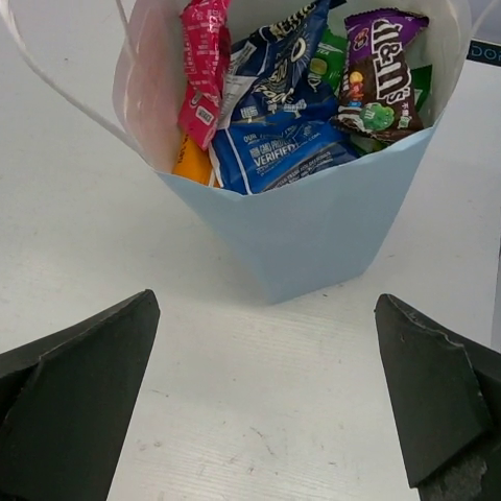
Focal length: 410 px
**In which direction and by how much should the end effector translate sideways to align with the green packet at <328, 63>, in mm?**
Right: 37 millimeters

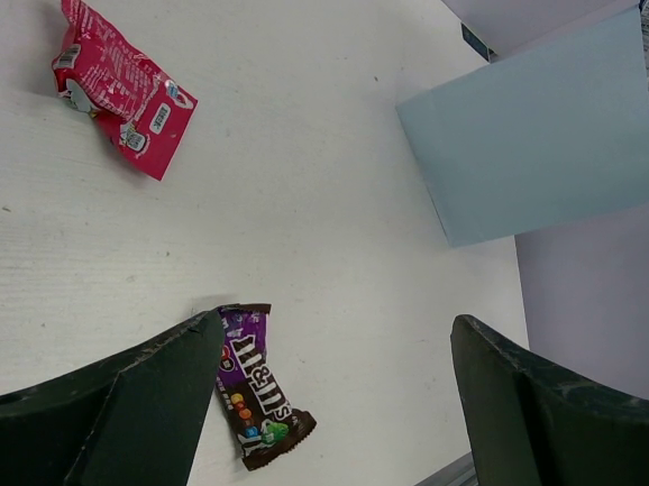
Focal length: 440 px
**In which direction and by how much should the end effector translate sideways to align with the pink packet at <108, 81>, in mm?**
Left: 146 millimeters

